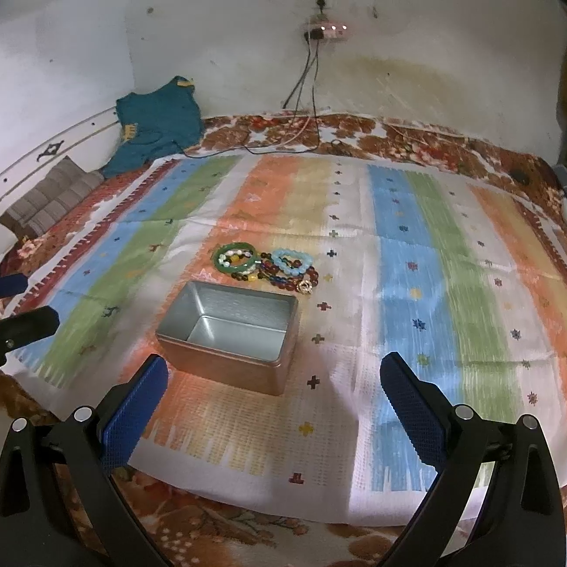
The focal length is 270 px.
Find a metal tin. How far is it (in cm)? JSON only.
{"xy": [231, 335], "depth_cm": 33.1}
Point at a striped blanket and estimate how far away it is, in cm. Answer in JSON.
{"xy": [437, 268], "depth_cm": 39.9}
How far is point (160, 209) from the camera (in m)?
0.581
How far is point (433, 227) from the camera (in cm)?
48.0
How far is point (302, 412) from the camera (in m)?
0.255
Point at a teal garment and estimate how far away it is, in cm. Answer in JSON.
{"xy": [166, 117], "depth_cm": 90.6}
